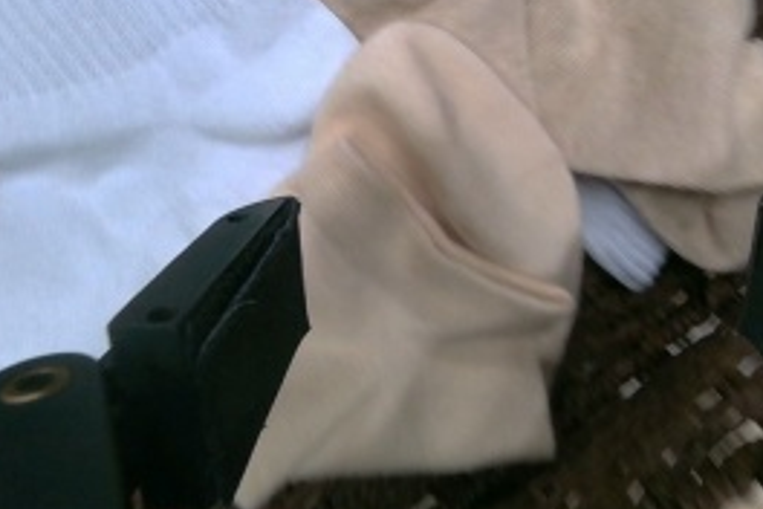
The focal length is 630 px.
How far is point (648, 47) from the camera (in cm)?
15.7
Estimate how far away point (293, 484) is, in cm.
16.7
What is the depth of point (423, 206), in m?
0.14
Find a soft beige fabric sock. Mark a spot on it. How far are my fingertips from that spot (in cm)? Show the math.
Where the fingertips would meet: at (519, 235), depth ≈ 11.4 cm
Soft beige fabric sock: at (429, 186), depth ≈ 14.5 cm
Forward = object depth - fingertip depth = 14.5 - 11.4 = 3.1 cm
Right of the fingertips ≈ -1.8 cm
Down from the fingertips ≈ -0.9 cm
Total distance = √(forward² + right² + down²) = √(3.1² + (-1.8)² + (-0.9)²) = 3.7 cm
